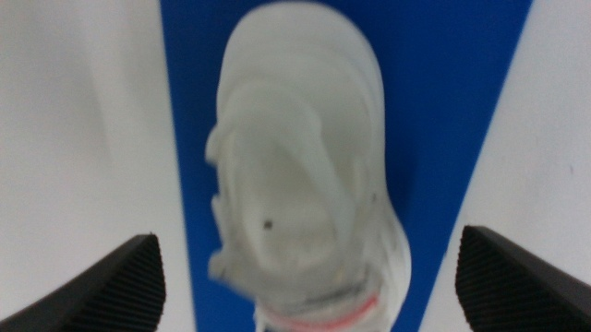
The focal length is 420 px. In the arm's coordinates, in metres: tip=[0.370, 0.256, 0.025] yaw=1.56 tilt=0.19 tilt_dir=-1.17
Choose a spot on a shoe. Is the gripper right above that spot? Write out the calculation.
Shoe: at (305, 175)
Where the gripper would land: (320, 255)
Offset right in the image ≈ -0.006 m
Offset up in the image ≈ 0.024 m
Image right, in the arm's axes = (cos(yaw), sin(yaw)) = (cos(1.56), sin(1.56)) = (0.011, 1.000)
Image up, in the arm's axes = (-sin(yaw), cos(yaw)) = (-1.000, 0.011)
Move = offset right × image right + offset up × image up = -0.006 × (0.011, 1.000) + 0.024 × (-1.000, 0.011) = (-0.024, -0.006) m
Target = tip + move = (0.370, 0.256) + (-0.024, -0.006) = (0.346, 0.250) m
Length of the move = √((-0.024)² + (-0.006)²) = 0.025 m
Lined up (within 0.02 m)? 0.025 ≥ 0.02, so no
